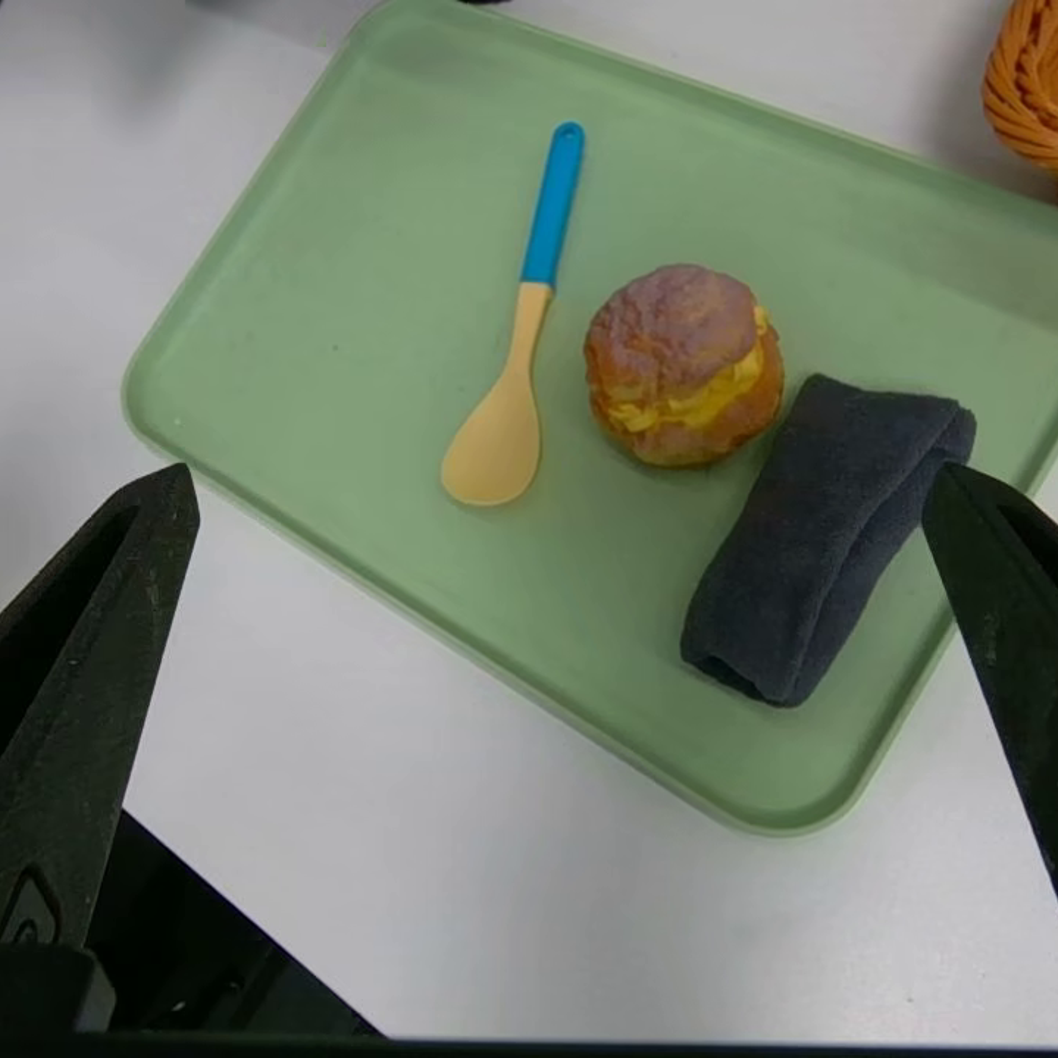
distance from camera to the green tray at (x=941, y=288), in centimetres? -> Roughly 38.4 centimetres from the viewpoint.
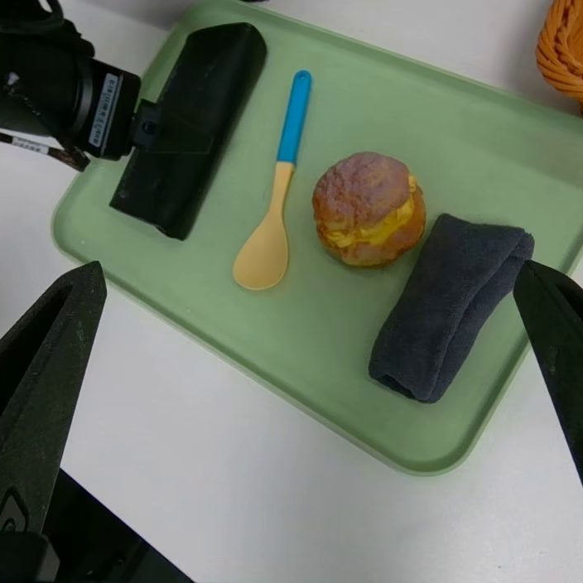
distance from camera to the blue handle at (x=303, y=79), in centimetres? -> Roughly 42.5 centimetres from the viewpoint.
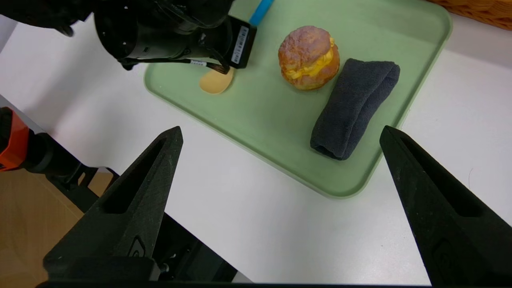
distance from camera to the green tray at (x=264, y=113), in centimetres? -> Roughly 36.5 centimetres from the viewpoint.
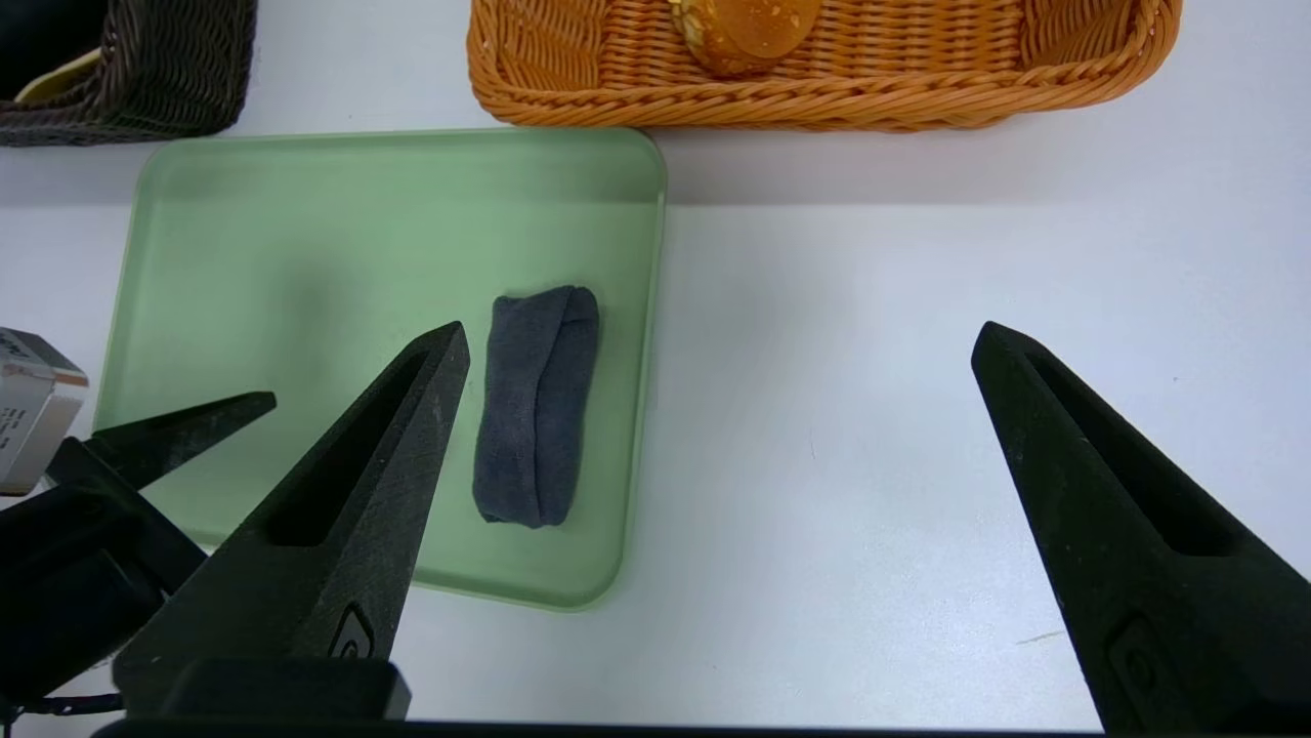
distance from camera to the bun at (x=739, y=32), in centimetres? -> Roughly 31.1 centimetres from the viewpoint.
